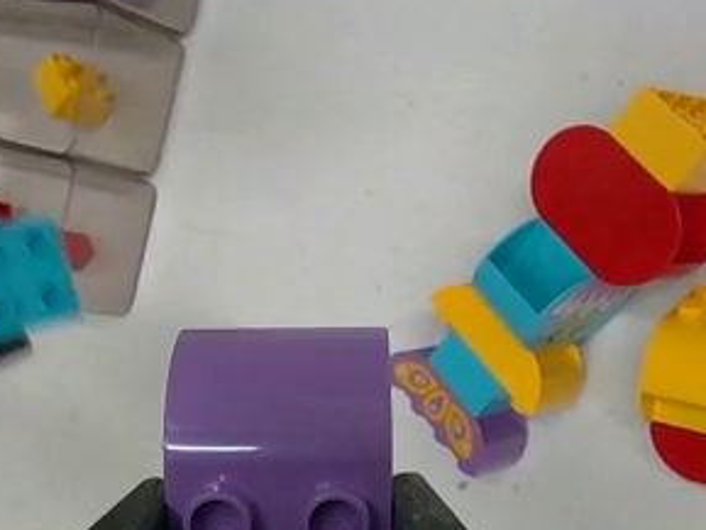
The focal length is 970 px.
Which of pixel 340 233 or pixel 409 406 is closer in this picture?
pixel 409 406

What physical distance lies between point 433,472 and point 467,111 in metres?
0.159

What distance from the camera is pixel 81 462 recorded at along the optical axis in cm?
54.4

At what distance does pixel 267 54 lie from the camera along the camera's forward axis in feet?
1.647

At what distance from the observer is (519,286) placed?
0.345 m

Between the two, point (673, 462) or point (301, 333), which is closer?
point (301, 333)

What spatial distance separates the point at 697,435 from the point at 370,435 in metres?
0.232

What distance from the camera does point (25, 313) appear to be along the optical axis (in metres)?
0.277

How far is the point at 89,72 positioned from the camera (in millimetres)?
515

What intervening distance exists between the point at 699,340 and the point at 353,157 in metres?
0.202

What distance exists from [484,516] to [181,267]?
21.4 centimetres

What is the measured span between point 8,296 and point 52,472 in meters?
0.315

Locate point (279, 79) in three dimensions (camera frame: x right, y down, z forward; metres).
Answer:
(-0.037, -0.092, 0.496)

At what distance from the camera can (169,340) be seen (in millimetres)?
517

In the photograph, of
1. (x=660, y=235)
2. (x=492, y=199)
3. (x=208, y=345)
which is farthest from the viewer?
(x=492, y=199)

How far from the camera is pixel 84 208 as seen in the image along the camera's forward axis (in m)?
0.564

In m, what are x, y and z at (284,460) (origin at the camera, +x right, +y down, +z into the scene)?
(-0.009, 0.027, 0.131)

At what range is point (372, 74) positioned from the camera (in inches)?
18.30

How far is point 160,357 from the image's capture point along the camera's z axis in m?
0.520

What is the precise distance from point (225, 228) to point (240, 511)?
38.4 centimetres

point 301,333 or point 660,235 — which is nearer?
point 301,333

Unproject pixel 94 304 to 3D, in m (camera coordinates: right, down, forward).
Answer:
(-0.148, 0.023, 0.549)

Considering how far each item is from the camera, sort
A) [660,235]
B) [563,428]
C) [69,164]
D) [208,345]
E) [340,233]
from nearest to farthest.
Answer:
[208,345], [660,235], [563,428], [340,233], [69,164]
